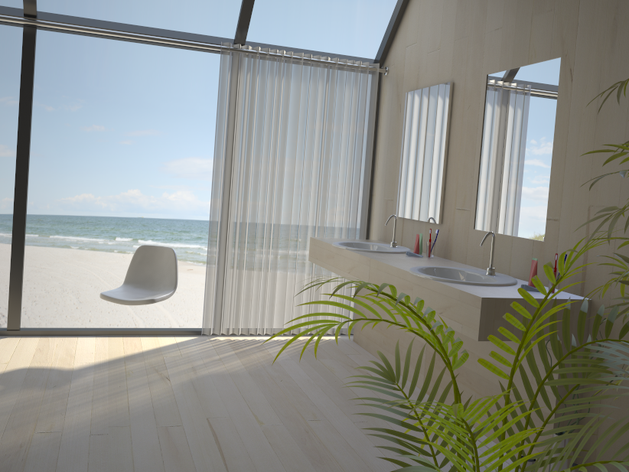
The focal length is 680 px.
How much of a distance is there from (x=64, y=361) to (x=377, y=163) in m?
2.59

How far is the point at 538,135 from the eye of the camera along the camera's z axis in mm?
3232

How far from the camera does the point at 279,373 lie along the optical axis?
4162mm

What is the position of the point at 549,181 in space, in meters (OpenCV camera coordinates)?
(1.10, -0.25, 3.13)

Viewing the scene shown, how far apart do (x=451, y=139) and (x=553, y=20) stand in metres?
1.07

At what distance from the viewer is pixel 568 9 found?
3.04 metres

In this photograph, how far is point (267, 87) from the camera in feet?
16.0

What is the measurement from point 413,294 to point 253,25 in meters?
12.6

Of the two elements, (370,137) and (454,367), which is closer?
(454,367)

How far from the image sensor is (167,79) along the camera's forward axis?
14601 millimetres

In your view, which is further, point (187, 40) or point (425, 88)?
point (187, 40)

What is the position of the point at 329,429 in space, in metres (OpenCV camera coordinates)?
(0.07, 0.93, 3.28)

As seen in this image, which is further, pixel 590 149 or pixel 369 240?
pixel 369 240

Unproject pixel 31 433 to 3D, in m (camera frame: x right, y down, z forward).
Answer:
(-1.22, 0.85, 3.02)

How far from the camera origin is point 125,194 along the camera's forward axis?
14.6 metres

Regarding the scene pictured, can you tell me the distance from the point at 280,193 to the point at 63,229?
10654 mm

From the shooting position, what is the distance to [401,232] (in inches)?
185

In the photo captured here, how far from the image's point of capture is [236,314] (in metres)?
4.97

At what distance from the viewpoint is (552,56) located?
10.3 ft

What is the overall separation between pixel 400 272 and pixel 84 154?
1225 cm

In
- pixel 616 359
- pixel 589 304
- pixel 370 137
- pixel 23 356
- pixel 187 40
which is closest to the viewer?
pixel 616 359

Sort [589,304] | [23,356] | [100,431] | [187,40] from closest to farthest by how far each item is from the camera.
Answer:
[589,304], [100,431], [23,356], [187,40]

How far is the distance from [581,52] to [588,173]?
21.6 inches
